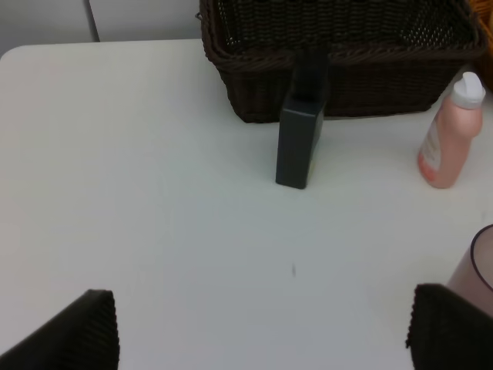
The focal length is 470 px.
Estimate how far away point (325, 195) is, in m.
0.48
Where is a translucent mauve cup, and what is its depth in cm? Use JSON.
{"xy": [471, 281], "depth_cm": 32.9}
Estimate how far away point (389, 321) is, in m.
0.40
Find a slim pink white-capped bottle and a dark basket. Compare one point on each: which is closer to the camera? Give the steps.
Slim pink white-capped bottle: pixel (457, 122), depth ≈ 42.5 cm
Dark basket: pixel (397, 52), depth ≈ 47.1 cm
Comparison: 42.5 < 47.1
Answer: slim pink white-capped bottle
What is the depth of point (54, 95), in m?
0.58
